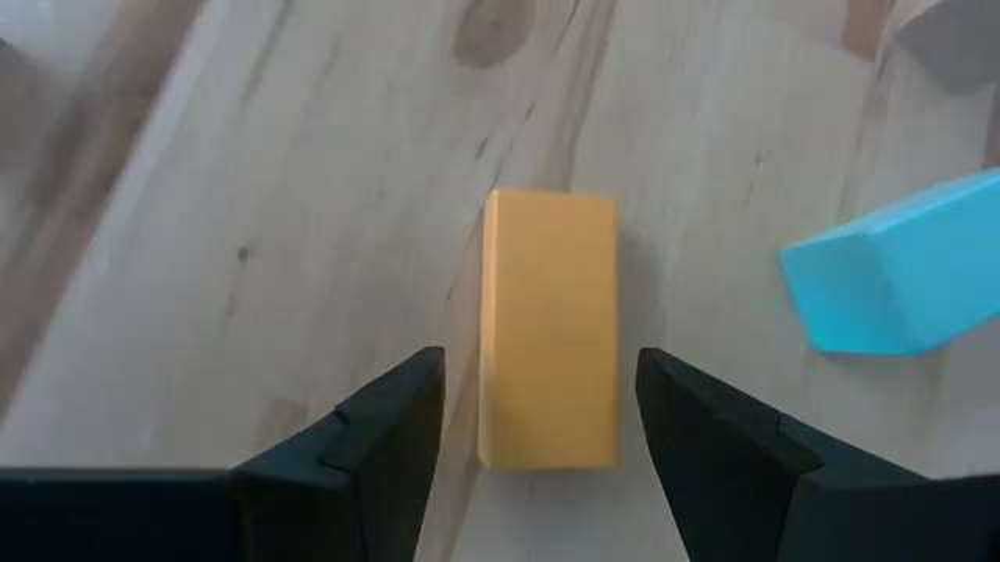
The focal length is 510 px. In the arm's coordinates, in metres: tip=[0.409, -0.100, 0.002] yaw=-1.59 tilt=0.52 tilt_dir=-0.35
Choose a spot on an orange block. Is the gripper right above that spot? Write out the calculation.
Orange block: pixel (547, 330)
Spot straight below the gripper: (550, 373)
Offset right in the picture: about -0.001 m
Offset up in the picture: about 0.010 m
Picture right, in the arm's axes = (cos(yaw), sin(yaw)) = (cos(-1.59), sin(-1.59)) = (-0.019, -1.000)
Picture up, in the arm's axes = (-sin(yaw), cos(yaw)) = (1.000, -0.019)
Move = offset right * picture right + offset up * picture up = -0.001 * (-0.019, -1.000) + 0.010 * (1.000, -0.019) = (0.010, 0.001) m
New position = tip + move = (0.409, -0.100) + (0.010, 0.001) = (0.419, -0.099) m
Distance to move = sqrt(0.010^2 + 0.001^2) = 0.010 m
Lined up (within 0.02 m)? 0.010 < 0.02, so yes
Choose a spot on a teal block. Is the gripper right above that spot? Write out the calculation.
Teal block: pixel (899, 281)
Spot straight below the gripper: (550, 373)
Offset right in the picture: about 0.076 m
Offset up in the picture: about 0.020 m
Picture right, in the arm's axes = (cos(yaw), sin(yaw)) = (cos(-1.59), sin(-1.59)) = (-0.019, -1.000)
Picture up, in the arm's axes = (-sin(yaw), cos(yaw)) = (1.000, -0.019)
Move = offset right * picture right + offset up * picture up = 0.076 * (-0.019, -1.000) + 0.020 * (1.000, -0.019) = (0.019, -0.076) m
New position = tip + move = (0.409, -0.100) + (0.019, -0.076) = (0.428, -0.176) m
Distance to move = sqrt(0.019^2 + (-0.076)^2) = 0.078 m
Lined up (within 0.02 m)? 0.078 >= 0.02, so no
